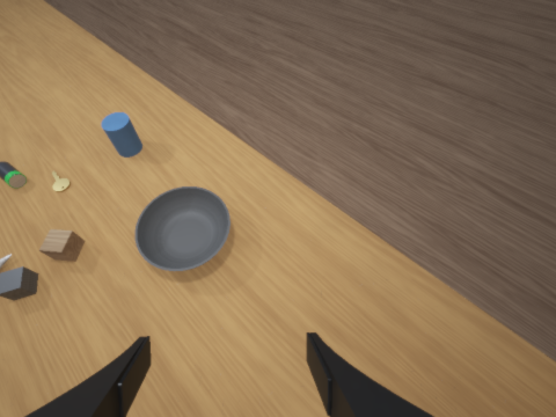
So how far away from us is the cube located at (17, 284) in this picture?
[a] 52 cm
[b] 29 cm
b

Where along the depth axis is the cylinder located at (122, 134), counting from the camera?
[a] 89 cm
[b] 40 cm
[c] 60 cm
[d] 134 cm
b

Is the block located at (63, 244) farther from the camera than the key located at (60, 183), or is it the other way around?
[a] the key
[b] the block
a

Checking: how far is the battery located at (9, 174) from my camera right now?
[a] 54 cm
[b] 37 cm
b

